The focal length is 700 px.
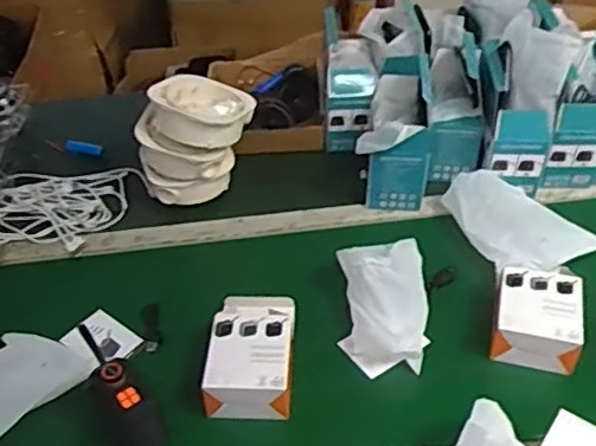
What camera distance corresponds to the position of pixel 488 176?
109.4cm

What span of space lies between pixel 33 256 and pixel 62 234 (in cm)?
5.5

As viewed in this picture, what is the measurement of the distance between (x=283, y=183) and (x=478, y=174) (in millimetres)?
324

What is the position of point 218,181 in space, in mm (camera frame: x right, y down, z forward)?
(-128, -66, 1125)

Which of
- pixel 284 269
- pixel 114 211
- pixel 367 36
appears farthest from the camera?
pixel 367 36

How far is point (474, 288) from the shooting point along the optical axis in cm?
100.0

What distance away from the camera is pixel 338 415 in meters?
0.870

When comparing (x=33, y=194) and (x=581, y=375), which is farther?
(x=33, y=194)

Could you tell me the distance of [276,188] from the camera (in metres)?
1.200

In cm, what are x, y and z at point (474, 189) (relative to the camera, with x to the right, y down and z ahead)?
(27.4, -5.1, 109.3)

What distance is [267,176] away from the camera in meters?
1.207

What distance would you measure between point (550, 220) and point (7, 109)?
1004 mm

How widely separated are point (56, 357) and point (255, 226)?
0.372 metres

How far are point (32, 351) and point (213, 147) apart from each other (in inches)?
15.36

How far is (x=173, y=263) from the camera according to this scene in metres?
1.060

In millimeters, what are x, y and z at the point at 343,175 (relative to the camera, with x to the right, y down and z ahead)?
(77, -82, 1211)

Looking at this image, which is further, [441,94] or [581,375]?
[441,94]

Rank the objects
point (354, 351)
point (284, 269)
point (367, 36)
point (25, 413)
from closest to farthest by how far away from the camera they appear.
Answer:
point (25, 413), point (354, 351), point (284, 269), point (367, 36)

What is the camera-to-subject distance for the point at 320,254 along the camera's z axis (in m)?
1.062

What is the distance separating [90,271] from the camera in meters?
1.057

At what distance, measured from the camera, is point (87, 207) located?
116.1cm

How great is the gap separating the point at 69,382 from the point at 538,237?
26.84 inches
